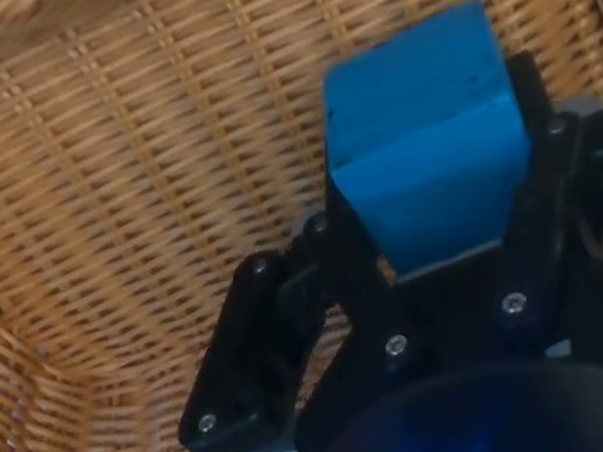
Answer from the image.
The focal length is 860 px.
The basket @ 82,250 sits 0.31 meters from the camera.
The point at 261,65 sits 0.28 meters from the camera.
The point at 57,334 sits 0.33 meters from the camera.
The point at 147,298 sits 0.32 meters from the camera.
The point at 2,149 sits 0.30 meters from the camera.
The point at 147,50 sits 0.28 meters from the camera.
